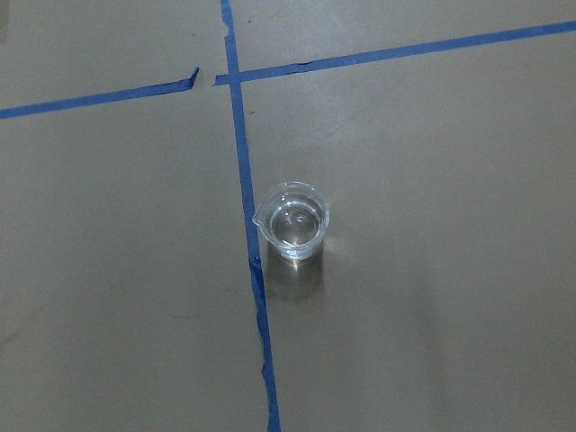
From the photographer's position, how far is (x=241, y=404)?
12.49 inches

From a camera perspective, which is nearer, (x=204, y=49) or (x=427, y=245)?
(x=427, y=245)

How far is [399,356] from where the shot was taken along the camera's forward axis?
31.9cm

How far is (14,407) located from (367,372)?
0.912 ft

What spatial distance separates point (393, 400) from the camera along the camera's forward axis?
1.024ft

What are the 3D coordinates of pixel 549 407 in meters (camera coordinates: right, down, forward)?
(0.192, 0.142, 0.305)

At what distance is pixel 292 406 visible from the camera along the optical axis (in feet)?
1.033

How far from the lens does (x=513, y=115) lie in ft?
1.184

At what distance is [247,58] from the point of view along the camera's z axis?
0.388 meters

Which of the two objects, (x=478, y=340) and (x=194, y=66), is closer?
(x=478, y=340)

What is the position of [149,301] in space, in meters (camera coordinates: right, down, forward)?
(-0.114, 0.071, 0.340)

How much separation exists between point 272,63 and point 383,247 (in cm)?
19.6

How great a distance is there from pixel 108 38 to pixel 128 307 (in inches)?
10.15

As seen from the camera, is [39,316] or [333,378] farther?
[39,316]

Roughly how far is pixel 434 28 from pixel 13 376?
1.540ft

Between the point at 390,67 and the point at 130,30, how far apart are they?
25.0 cm

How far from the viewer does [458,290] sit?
329mm

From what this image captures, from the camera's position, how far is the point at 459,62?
37.6cm

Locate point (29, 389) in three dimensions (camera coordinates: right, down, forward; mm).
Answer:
(-206, 139, 328)

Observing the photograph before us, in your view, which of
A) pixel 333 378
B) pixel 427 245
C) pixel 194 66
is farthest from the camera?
pixel 194 66

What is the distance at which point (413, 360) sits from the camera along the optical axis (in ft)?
1.044

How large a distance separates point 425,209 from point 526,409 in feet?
0.544

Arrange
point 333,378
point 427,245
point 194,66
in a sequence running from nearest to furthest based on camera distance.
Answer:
point 333,378
point 427,245
point 194,66
